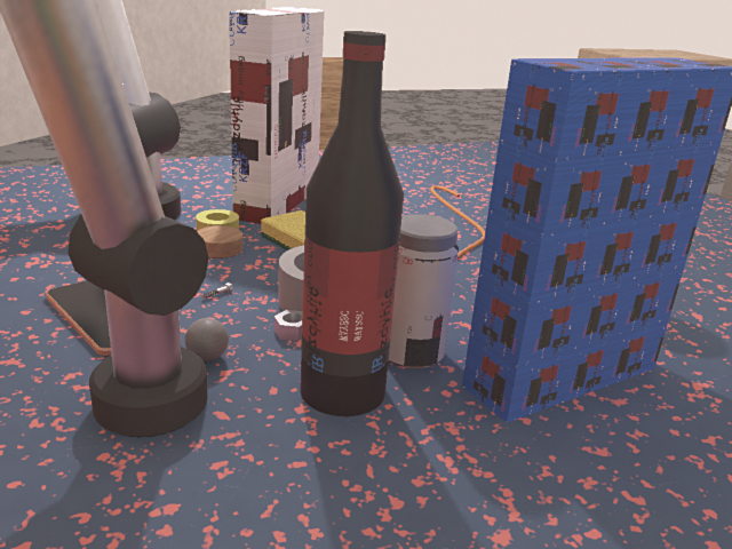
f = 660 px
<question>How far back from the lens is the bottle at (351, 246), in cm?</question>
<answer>49.1</answer>
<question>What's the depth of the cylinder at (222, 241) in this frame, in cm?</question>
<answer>82.5</answer>
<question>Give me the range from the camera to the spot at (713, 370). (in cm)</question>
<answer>66.5</answer>
